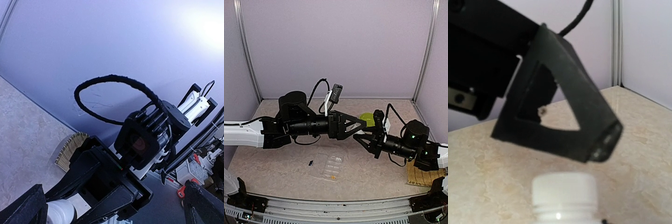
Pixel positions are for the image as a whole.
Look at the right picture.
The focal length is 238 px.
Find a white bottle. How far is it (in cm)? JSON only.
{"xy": [563, 193], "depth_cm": 7.8}
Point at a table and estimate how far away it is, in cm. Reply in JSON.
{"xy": [647, 140], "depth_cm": 57.8}
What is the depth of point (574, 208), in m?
0.07
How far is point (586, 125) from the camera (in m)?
0.08
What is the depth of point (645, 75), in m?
0.82
